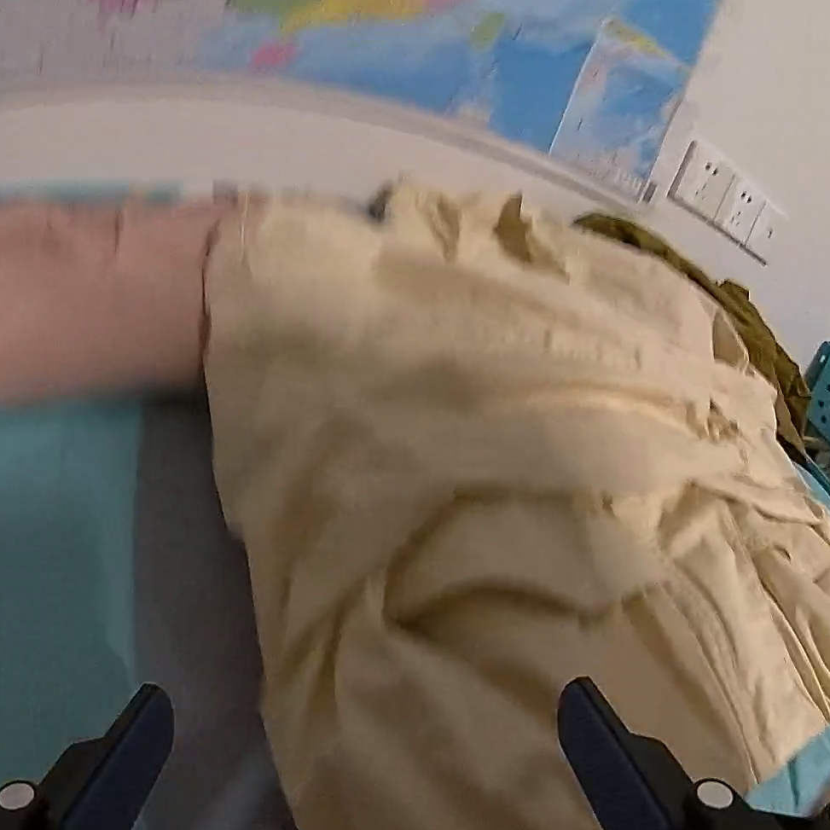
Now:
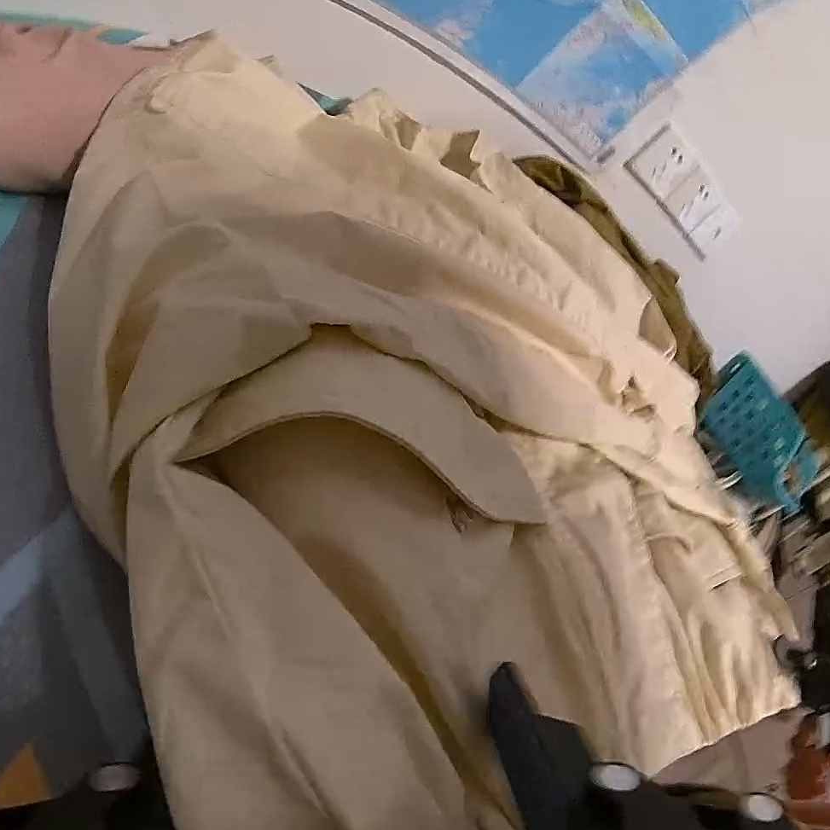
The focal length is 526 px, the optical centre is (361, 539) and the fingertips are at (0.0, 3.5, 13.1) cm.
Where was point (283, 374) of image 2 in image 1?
[433, 532]
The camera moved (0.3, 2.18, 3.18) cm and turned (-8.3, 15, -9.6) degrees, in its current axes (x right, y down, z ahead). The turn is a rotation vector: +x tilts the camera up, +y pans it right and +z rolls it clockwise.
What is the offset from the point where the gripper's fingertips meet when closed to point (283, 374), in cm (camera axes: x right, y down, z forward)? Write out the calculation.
Same point in image 1: (433, 532)
Lens distortion: too large to triangulate
Estimated depth: about 11.8 cm
Right of the camera: about -1.8 cm
Down from the camera: about -3.9 cm
Offset = (right, down, depth) - fingertips = (-1.8, -3.9, 11.8) - (0.0, 3.5, 13.1) = (-1.8, -7.4, -1.3) cm
Between the fingers? no
